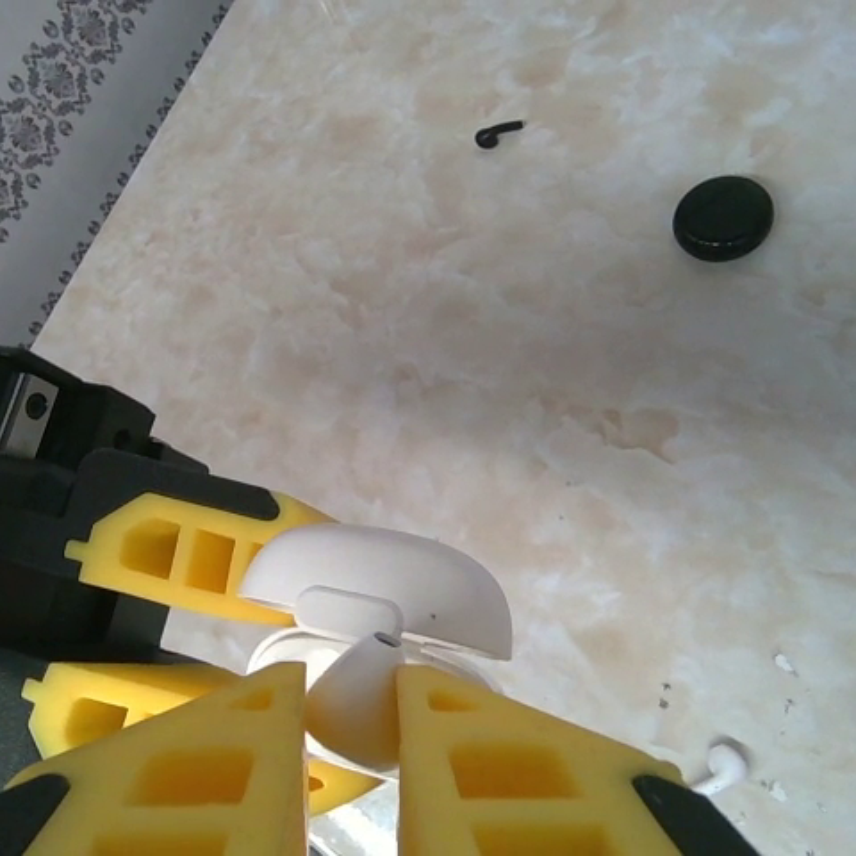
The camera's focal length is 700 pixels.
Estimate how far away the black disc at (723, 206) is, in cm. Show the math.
Physical size ~ 4.8 cm
Edges: (723, 177), (723, 261)
Size in pixels = 261 - 177 = 84 px
Depth = focal length * physical size / size in pixels = 700 * 4.8 / 84 = 40.0 cm
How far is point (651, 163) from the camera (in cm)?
42.6
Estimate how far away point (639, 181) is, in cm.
42.5
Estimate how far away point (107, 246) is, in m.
0.640
